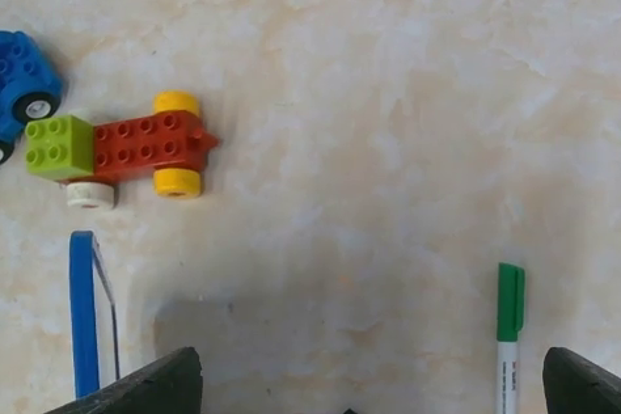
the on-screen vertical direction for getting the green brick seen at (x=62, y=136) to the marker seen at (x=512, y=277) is down
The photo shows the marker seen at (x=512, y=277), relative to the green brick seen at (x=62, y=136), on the right.
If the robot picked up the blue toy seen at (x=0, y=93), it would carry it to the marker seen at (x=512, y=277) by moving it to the right in the frame.
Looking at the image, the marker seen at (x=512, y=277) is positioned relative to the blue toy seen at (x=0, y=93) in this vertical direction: down.
